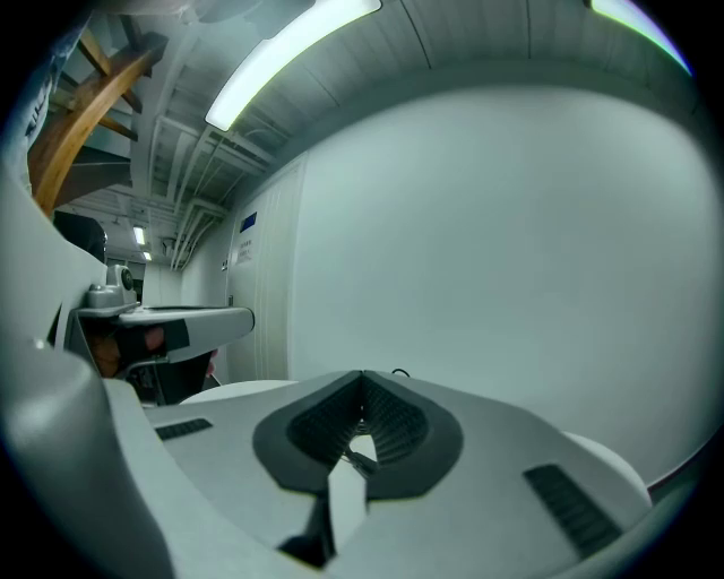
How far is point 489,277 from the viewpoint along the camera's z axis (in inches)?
16.00

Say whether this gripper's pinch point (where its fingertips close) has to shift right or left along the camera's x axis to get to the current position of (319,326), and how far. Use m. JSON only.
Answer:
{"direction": "left", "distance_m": 0.167}

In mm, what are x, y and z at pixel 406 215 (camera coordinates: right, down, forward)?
(142, -238, 533)

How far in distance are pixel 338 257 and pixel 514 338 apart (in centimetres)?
62.4

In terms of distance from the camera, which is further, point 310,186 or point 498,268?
point 310,186

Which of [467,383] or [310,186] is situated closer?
[467,383]

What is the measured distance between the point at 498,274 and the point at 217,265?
6.237ft

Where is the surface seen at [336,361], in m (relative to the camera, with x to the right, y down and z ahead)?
(-0.101, 0.276, 0.599)

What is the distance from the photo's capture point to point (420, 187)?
51.9 centimetres

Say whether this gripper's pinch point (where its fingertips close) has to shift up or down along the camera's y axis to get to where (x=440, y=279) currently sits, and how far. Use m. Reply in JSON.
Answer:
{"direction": "up", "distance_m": 0.074}

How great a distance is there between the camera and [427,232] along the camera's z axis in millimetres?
497

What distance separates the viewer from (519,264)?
368mm

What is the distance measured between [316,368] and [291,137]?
1534 mm

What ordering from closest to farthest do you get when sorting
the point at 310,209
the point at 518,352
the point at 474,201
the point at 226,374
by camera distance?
the point at 518,352
the point at 474,201
the point at 310,209
the point at 226,374

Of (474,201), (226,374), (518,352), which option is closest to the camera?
(518,352)

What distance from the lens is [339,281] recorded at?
0.627 metres

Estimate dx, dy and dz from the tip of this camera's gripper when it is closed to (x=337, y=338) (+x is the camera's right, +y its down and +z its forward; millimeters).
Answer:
(-89, 137, 500)

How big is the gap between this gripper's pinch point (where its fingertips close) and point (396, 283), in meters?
0.441

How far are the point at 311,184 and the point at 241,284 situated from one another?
2.506 ft

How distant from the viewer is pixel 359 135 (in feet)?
2.226

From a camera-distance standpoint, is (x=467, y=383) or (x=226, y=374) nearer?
(x=467, y=383)

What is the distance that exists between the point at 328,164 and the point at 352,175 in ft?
0.663

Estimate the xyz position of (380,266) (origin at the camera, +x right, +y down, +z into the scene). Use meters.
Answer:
(0.055, -0.068, 0.558)

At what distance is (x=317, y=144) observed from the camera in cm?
81.6

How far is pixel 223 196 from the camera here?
1.240 metres

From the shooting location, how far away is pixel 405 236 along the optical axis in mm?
528

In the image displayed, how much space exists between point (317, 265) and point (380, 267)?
280mm
